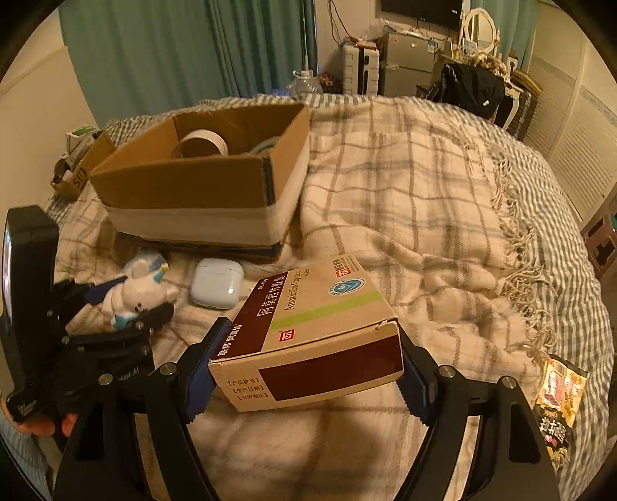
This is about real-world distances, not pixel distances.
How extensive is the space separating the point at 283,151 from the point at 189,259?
0.489 feet

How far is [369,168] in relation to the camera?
0.299 metres

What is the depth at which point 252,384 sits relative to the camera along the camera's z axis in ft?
0.271

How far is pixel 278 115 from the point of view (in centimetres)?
27.7

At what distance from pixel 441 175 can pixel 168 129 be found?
0.409 metres

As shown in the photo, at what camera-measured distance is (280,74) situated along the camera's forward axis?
5.761ft

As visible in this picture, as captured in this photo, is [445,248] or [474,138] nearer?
[445,248]

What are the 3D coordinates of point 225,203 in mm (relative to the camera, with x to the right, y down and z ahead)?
(-65, -43, 177)

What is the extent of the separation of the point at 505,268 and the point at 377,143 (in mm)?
250

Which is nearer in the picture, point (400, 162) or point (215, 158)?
point (215, 158)

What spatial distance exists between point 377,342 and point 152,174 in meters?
0.198

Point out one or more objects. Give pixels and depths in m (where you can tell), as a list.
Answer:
- plaid blanket [405, 185]: 0.272 m
- open cardboard box [201, 180]: 0.161 m
- medicine box [312, 331]: 0.086 m
- snack packet [558, 401]
- tape roll [201, 144]: 0.297 m
- white earbud case [216, 283]: 0.205 m

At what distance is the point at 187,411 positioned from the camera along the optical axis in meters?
0.058

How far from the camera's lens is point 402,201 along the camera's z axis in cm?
26.1

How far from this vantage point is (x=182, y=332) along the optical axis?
186mm

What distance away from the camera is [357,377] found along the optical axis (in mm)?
81

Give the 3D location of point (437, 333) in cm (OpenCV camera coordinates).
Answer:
(10.1, 5.8, 16.0)

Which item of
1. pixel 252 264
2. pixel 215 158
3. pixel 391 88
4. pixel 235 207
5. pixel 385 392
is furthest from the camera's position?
pixel 391 88
